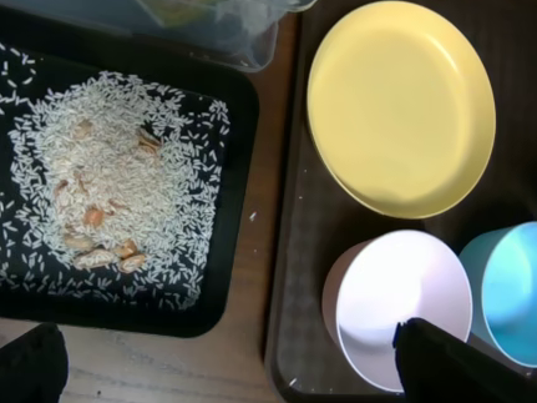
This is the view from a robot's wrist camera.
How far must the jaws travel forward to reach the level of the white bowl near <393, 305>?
200 millimetres
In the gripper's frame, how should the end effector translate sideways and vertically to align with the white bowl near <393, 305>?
142 millimetres to the right, then 161 millimetres down
